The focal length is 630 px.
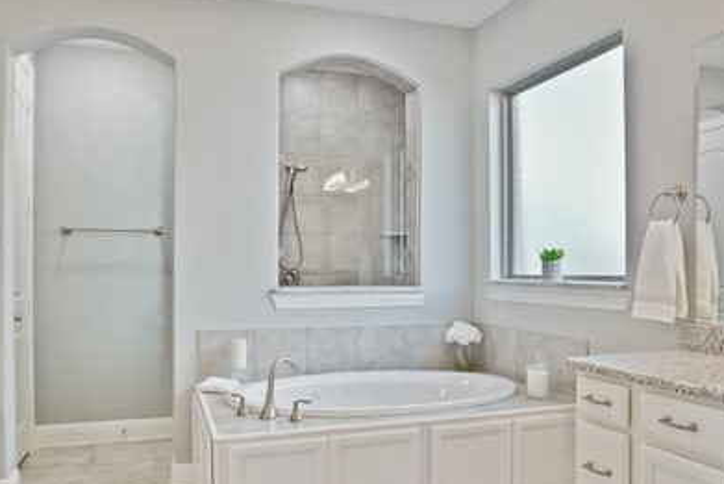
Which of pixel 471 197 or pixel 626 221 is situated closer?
pixel 626 221

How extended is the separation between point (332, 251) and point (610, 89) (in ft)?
5.73

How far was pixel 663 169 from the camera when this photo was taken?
2.39m

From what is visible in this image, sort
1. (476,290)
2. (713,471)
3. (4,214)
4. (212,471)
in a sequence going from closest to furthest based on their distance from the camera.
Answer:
(713,471)
(212,471)
(4,214)
(476,290)

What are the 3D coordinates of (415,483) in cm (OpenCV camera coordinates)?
(21, 95, 245)

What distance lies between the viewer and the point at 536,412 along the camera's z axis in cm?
264

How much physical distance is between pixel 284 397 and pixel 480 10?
7.64ft

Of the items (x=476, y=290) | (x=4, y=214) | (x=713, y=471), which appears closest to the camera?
(x=713, y=471)

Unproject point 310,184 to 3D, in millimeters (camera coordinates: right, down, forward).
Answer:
(-301, -334, 3727)

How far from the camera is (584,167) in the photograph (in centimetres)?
307

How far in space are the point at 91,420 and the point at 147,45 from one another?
93.6 inches

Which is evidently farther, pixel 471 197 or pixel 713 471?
pixel 471 197

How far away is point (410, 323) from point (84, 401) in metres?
2.18

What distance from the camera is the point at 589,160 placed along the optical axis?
3026mm

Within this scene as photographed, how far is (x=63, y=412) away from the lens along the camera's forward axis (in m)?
4.04

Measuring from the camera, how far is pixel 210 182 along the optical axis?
332 centimetres

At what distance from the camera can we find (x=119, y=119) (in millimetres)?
4175

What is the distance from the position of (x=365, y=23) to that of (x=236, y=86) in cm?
84

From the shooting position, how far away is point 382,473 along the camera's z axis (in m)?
2.42

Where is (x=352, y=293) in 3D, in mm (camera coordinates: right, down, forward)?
(-49, 292, 3520)

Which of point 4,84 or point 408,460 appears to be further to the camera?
point 4,84

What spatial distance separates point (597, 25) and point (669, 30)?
43cm

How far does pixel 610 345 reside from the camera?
8.63ft
